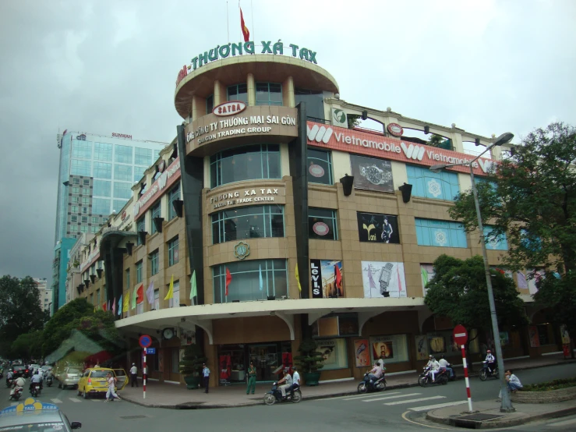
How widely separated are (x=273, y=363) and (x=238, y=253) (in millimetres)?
7085

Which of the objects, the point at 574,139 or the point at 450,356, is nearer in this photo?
the point at 574,139

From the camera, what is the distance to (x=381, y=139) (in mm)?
34906

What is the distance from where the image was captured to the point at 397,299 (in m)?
29.2

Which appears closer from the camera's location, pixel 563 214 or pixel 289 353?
pixel 563 214

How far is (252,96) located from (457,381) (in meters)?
21.5

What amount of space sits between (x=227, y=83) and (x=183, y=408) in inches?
856

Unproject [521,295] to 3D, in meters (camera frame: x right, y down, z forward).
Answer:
(15.59, 5.29, 32.59)

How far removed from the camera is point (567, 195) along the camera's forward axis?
68.5 ft

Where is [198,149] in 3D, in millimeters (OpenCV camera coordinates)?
(-5876, -4369, 31938)

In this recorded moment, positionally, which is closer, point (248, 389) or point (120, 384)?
point (248, 389)

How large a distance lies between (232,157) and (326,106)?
7.97 m

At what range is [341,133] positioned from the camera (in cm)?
3322

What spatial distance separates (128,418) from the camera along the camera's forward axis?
1883 cm

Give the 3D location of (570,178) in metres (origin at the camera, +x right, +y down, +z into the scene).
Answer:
(11.84, -1.59, 20.44)

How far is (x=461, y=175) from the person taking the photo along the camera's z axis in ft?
128

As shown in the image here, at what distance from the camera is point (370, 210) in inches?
1303

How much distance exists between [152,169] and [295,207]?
20099 mm

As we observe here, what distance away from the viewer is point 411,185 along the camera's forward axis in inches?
1378

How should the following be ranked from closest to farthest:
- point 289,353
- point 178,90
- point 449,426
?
point 449,426 < point 289,353 < point 178,90

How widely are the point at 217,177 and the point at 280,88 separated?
26.2 feet

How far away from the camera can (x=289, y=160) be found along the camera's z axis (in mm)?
31375

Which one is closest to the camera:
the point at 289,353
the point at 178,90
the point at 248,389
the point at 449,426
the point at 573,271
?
the point at 449,426
